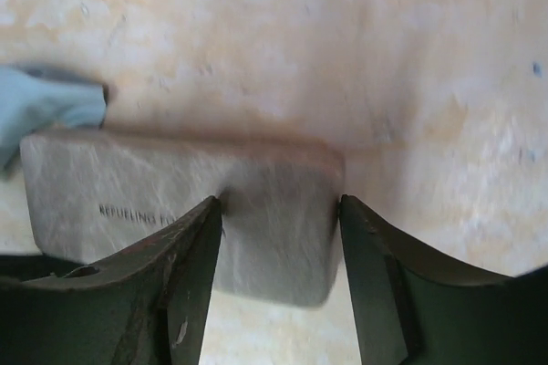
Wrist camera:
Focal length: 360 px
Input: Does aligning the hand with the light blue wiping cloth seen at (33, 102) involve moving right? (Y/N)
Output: N
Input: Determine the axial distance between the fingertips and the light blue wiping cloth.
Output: 0.060 m
